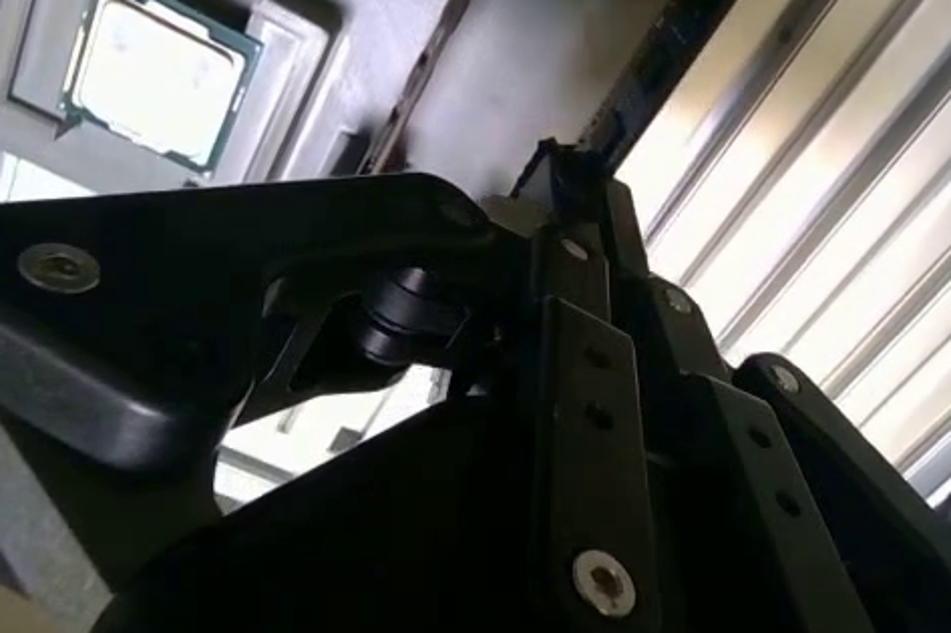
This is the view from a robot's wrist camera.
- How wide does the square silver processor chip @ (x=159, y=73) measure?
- 3.7 centimetres, roughly.
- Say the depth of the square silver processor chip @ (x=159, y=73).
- Close to 17.6 centimetres.
